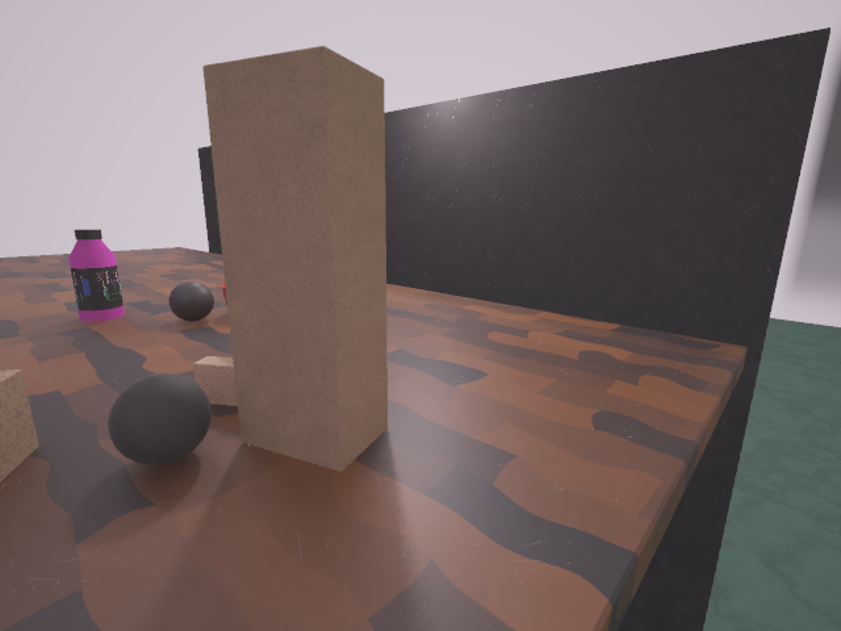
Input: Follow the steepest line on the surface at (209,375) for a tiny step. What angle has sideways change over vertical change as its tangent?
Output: 0°
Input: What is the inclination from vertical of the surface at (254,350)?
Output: 0°
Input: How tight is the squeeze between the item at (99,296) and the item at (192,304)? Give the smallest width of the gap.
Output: 0.09 meters
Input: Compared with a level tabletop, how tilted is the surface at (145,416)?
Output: 61°
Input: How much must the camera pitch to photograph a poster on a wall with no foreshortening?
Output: 14°
